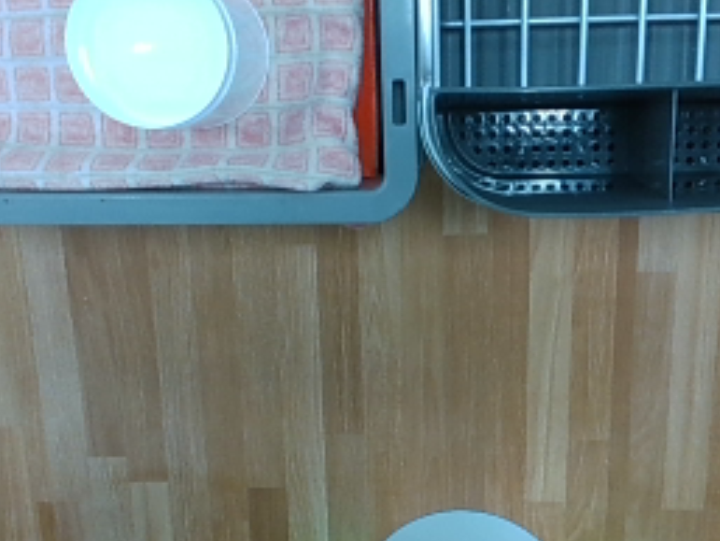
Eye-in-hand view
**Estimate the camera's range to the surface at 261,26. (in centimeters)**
It's roughly 42.0 centimeters from the lens.

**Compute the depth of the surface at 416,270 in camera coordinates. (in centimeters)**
I'd estimate 54.0 centimeters.

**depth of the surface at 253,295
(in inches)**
Estimated at 21.8 inches.

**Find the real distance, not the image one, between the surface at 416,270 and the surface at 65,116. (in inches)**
Around 8.7 inches.

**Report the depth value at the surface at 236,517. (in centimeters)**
Its depth is about 59.6 centimeters.

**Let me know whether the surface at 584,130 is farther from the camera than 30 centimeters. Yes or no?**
yes

